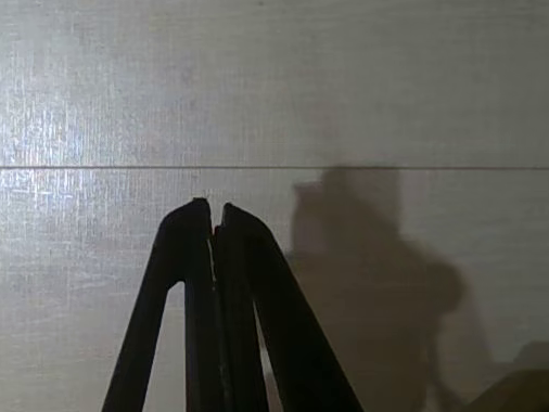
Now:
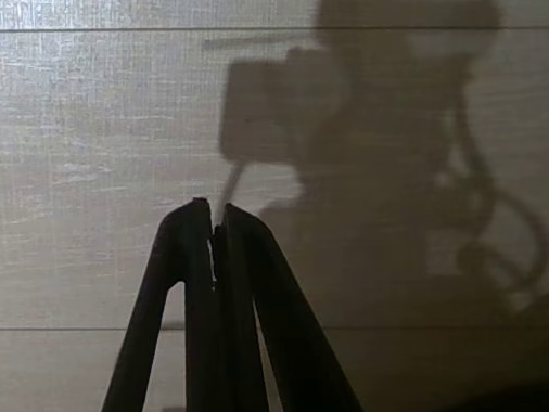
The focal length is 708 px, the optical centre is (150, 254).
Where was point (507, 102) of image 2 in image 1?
[432, 225]
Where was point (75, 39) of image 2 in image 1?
[93, 174]
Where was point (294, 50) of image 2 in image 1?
[264, 184]
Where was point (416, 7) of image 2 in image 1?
[353, 152]
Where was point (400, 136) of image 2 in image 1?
[351, 251]
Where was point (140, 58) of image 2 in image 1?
[143, 188]
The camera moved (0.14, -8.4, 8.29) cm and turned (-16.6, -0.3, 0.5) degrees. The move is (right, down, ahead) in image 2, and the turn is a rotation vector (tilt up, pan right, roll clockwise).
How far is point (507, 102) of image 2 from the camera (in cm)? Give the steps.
Same point in image 1: (432, 225)
Lens distortion: small
Without the rotation = (432, 225) rotated by (16.6, 0.3, -0.5) degrees = (451, 8)
Parallax in y = 8 - 102 = -94 px
Pixels from centre = 8 - 254 = -246 px
Depth = (focal length * move down - pixels from centre * move ahead) / parallax = (708 * (-8.4) - (-246) * 8.29) / (-94) = (-5947.2 - (-2039.34)) / (-94) = -3907.86 / (-94) = 41.6 cm
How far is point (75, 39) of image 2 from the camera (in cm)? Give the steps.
Same point in image 1: (93, 174)
Lens distortion: small
Without the rotation = (93, 174) rotated by (16.6, 0.3, -0.5) degrees = (91, -47)
Parallax in y = -47 - 39 = -86 px
Pixels from centre = -47 - 254 = -301 px
Depth = (focal length * move down - pixels from centre * move ahead) / parallax = (708 * (-8.4) - (-301) * 8.29) / (-86) = (-5947.2 - (-2495.29)) / (-86) = -3451.91 / (-86) = 40.1 cm
